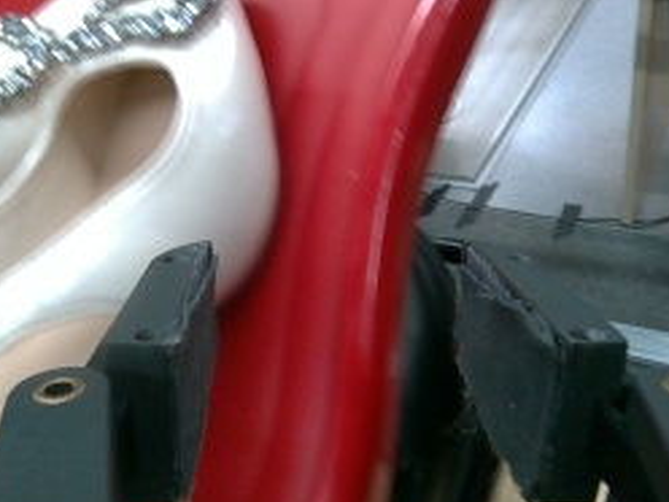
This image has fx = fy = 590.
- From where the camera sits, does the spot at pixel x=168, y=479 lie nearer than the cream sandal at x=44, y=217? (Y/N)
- Y.
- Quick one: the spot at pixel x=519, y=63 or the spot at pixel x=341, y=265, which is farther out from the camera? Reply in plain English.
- The spot at pixel x=519, y=63 is more distant.
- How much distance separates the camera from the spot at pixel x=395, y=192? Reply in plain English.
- Close to 6 inches.
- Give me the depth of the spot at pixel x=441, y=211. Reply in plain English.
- Somewhere near 70 inches.
